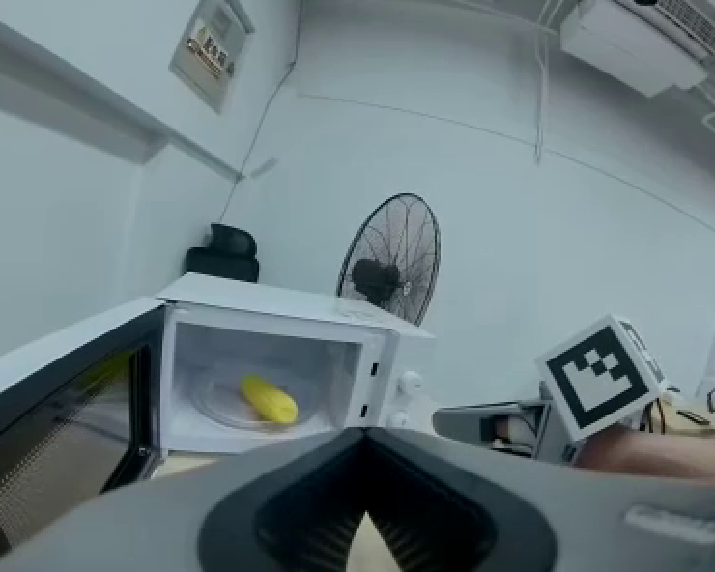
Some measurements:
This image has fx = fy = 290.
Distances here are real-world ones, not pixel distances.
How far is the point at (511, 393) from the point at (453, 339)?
0.58 metres.
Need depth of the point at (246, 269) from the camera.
1.65 metres.
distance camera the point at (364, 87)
1.70 metres.
